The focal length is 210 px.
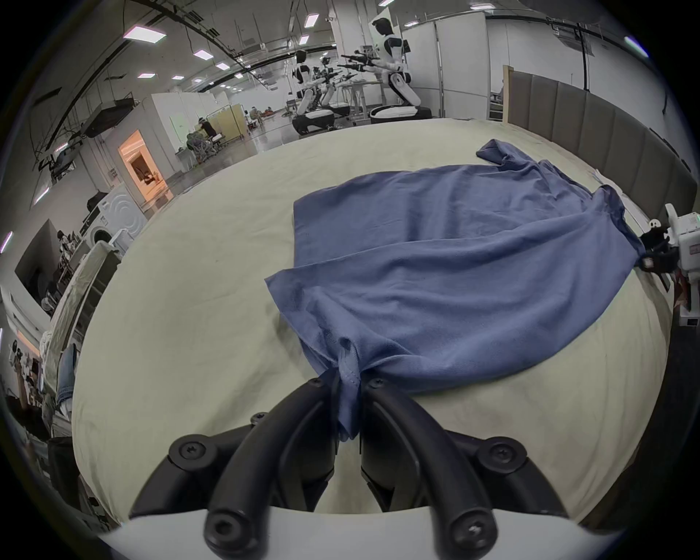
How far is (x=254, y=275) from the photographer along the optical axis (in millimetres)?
230

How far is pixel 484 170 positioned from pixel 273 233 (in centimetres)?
39.6

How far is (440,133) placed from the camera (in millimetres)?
528

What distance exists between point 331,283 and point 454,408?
133mm

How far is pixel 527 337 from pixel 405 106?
8.997ft

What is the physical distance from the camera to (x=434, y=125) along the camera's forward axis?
2.062 feet

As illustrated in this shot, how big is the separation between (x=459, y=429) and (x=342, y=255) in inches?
7.43

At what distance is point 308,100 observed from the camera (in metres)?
2.549

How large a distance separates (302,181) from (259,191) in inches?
4.10

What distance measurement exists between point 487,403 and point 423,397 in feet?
0.182

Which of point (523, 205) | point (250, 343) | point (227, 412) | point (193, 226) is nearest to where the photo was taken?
point (227, 412)

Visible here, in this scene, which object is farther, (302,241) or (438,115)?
(438,115)

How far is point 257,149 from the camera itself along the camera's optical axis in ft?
10.972

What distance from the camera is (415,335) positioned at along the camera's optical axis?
12.6 centimetres

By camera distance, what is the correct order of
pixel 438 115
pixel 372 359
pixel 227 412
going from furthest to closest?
pixel 438 115 > pixel 227 412 > pixel 372 359

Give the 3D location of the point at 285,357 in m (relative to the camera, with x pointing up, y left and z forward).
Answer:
(-0.063, 0.053, 0.159)

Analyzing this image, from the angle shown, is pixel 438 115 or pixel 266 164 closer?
pixel 266 164

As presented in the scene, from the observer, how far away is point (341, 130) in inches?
27.83

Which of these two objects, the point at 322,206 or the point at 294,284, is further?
the point at 322,206

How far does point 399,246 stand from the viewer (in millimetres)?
176

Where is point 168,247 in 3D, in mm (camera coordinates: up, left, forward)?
(79, 425, 359)

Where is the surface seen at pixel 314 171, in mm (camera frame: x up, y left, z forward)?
(238, 78, 408)

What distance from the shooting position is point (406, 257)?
6.51 inches
